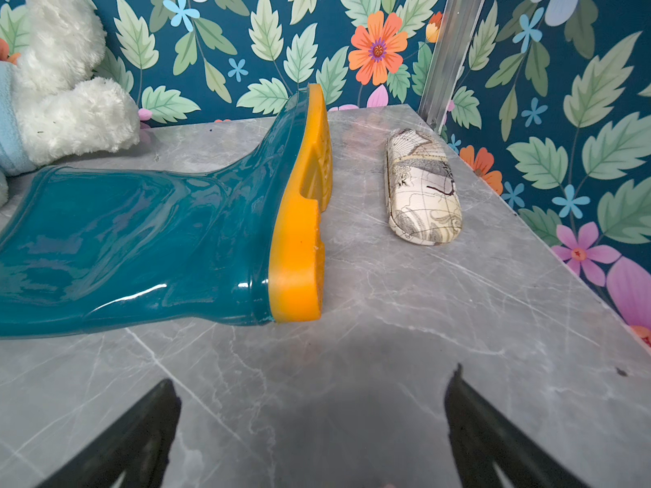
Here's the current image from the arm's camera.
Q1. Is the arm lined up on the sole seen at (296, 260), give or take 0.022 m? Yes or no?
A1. Yes

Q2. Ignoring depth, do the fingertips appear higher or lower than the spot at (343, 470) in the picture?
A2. Higher

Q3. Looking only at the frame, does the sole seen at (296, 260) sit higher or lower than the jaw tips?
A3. Higher

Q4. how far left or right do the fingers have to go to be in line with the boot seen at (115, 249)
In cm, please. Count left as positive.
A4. 14

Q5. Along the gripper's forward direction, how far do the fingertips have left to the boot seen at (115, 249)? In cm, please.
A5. 11

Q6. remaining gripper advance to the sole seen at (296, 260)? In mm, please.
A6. 71

